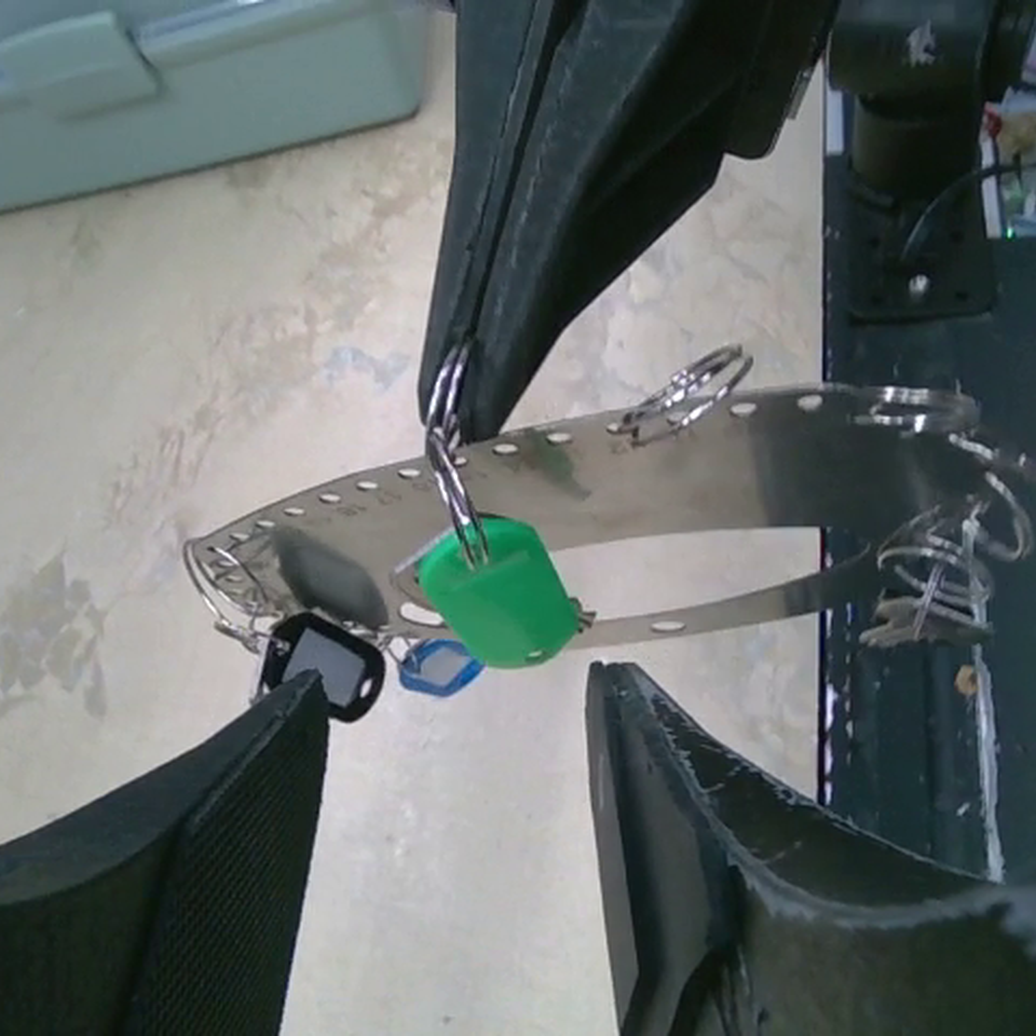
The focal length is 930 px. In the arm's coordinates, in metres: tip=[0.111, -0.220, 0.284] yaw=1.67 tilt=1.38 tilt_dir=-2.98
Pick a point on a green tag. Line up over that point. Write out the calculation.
Green tag: at (501, 603)
Spot straight below the gripper: (674, 909)
Gap right in the image ≈ 0.004 m
Gap up in the image ≈ 0.014 m
Image right, in the arm's axes = (cos(yaw), sin(yaw)) = (cos(1.67), sin(1.67)) = (-0.099, 0.995)
Image up, in the arm's axes = (-sin(yaw), cos(yaw)) = (-0.995, -0.099)
Move = gap right * image right + gap up * image up = 0.004 * (-0.099, 0.995) + 0.014 * (-0.995, -0.099) = (-0.014, 0.003) m
New position = tip + move = (0.111, -0.220) + (-0.014, 0.003) = (0.097, -0.217) m
Distance to move = sqrt((-0.014)^2 + 0.003^2) = 0.014 m
Already lined up (within 0.02 m)? 0.014 < 0.02, so yes
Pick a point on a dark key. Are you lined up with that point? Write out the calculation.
Dark key: at (348, 670)
Spot straight below the gripper: (674, 909)
Gap right in the image ≈ -0.028 m
Gap up in the image ≈ 0.009 m
Image right, in the arm's axes = (cos(yaw), sin(yaw)) = (cos(1.67), sin(1.67)) = (-0.099, 0.995)
Image up, in the arm's axes = (-sin(yaw), cos(yaw)) = (-0.995, -0.099)
Move = gap right * image right + gap up * image up = -0.028 * (-0.099, 0.995) + 0.009 * (-0.995, -0.099) = (-0.006, -0.029) m
New position = tip + move = (0.111, -0.220) + (-0.006, -0.029) = (0.105, -0.249) m
Distance to move = sqrt((-0.006)^2 + (-0.029)^2) = 0.030 m
Lined up (within 0.02 m)? 0.030 >= 0.02, so no
